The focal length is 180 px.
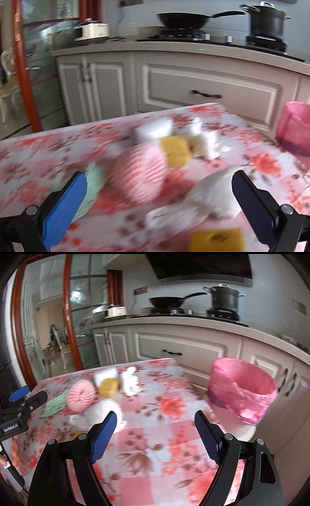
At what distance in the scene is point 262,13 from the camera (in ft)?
1.89

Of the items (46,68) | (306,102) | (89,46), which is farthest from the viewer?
(46,68)

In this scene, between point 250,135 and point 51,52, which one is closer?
point 250,135

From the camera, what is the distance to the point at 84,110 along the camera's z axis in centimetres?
120.5

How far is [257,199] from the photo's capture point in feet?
0.25

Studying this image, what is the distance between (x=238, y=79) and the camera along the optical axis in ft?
2.00

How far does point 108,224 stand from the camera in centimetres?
21.7

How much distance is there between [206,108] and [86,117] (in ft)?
3.15

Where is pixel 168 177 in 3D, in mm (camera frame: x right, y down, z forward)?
(24, 91, 300)

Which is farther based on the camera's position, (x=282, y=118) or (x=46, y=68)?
(x=46, y=68)

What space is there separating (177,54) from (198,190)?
1.987ft

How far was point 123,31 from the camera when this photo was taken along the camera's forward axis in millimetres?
1377

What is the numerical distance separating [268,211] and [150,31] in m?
1.10

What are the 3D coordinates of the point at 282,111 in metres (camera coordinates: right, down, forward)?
(0.353, -0.038, 0.396)

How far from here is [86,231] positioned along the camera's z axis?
204mm

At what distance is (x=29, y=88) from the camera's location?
3.626ft

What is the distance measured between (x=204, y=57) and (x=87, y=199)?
0.62 meters

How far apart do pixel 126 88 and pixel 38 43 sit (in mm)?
957

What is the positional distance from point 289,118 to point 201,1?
103.3cm

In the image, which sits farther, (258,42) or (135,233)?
(258,42)

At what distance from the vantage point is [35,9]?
0.94 metres

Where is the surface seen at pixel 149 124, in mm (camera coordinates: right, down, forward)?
(-10, -2, 360)

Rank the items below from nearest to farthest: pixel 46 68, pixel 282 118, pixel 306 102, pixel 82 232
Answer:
pixel 82 232 → pixel 282 118 → pixel 306 102 → pixel 46 68
